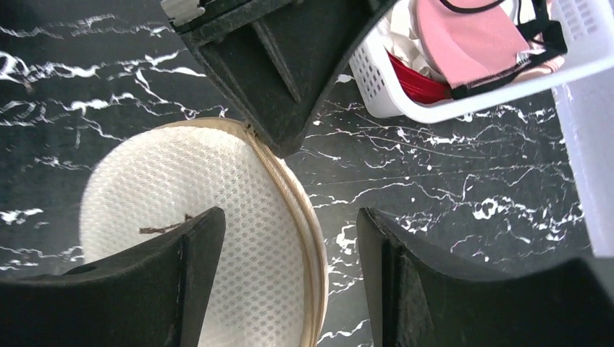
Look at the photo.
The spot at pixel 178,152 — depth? The depth is 0.167 meters.
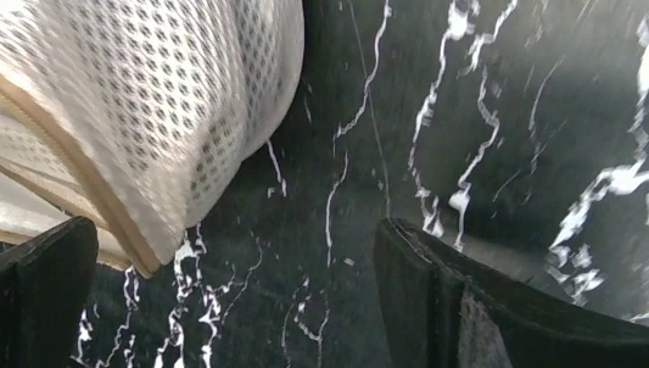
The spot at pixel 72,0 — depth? The depth is 0.139 meters.
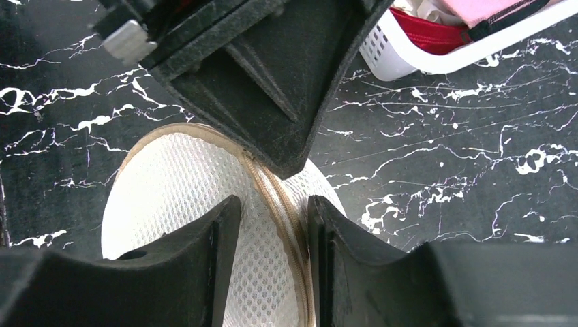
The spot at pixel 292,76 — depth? The depth is 0.105 meters.
